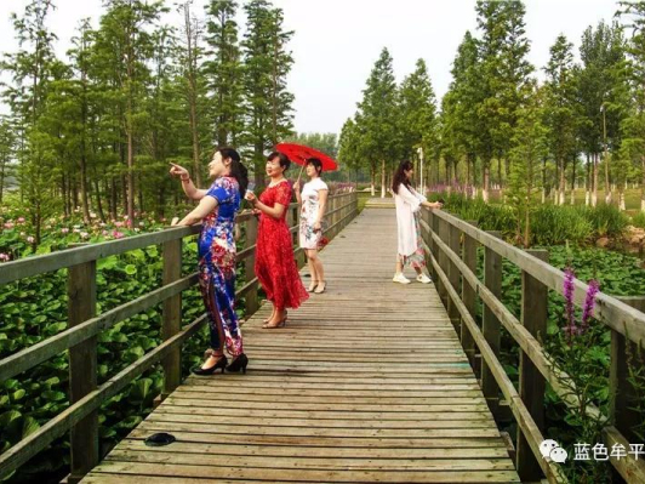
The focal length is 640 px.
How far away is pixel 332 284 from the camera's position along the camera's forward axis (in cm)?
894

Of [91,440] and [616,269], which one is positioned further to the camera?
[616,269]

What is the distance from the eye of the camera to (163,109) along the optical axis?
99.9 feet

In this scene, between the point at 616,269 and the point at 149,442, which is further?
the point at 616,269

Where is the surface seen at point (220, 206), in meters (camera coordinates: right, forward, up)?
(-0.67, 4.20, 0.23)

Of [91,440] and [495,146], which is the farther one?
[495,146]

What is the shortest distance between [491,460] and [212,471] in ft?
4.30

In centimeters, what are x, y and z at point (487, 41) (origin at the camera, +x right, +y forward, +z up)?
(937, 3676, 1133)

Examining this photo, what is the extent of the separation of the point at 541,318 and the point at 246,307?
4.34 m

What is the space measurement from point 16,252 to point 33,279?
4347 millimetres

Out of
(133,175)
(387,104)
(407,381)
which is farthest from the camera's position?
(387,104)

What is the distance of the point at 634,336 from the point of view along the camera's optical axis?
1.81m

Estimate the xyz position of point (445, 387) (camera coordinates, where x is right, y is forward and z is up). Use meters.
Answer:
(0.81, 4.25, -0.96)

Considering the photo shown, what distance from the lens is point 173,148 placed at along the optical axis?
34.9m

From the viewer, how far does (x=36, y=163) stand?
38.3 feet

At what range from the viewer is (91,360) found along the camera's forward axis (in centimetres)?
297

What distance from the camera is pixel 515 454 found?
10.5ft

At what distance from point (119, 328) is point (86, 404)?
3.02 metres

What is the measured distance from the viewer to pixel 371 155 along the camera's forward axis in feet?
184

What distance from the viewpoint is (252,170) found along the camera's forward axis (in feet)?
121

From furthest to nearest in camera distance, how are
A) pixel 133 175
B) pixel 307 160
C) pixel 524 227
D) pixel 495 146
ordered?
1. pixel 495 146
2. pixel 133 175
3. pixel 524 227
4. pixel 307 160

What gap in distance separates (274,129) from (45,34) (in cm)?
1336

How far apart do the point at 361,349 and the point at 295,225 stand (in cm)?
502
